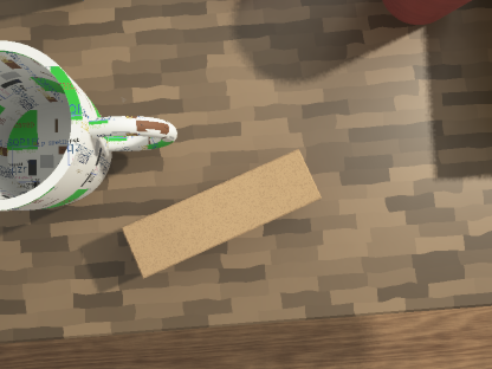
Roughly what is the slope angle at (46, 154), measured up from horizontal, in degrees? about 0 deg
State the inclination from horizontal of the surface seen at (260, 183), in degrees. about 0 deg
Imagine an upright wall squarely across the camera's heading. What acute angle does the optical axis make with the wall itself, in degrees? about 6 deg
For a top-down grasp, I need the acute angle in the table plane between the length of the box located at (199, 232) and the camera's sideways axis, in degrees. about 24 deg
